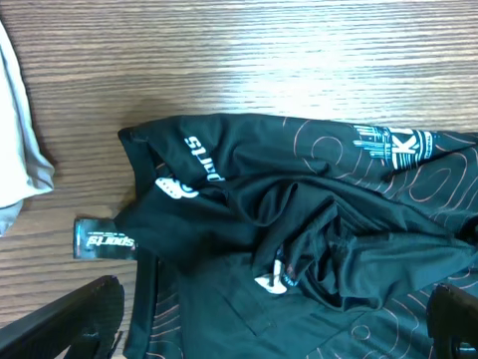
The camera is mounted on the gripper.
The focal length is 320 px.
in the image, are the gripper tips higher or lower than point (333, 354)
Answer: Higher.
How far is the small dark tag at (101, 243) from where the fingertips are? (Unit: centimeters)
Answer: 19.2 cm.
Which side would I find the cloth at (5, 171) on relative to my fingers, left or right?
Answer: Left.
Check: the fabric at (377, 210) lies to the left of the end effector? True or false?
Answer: False.
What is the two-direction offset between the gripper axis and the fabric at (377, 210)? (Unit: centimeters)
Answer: Right by 7.8 cm, down by 5.9 cm.
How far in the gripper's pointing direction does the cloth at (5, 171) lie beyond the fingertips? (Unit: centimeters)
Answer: 10.2 cm.
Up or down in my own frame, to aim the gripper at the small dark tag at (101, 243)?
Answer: Down.
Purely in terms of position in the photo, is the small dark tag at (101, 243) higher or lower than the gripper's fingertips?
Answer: Higher.
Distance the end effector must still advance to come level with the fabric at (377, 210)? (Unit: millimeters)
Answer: 143 mm.
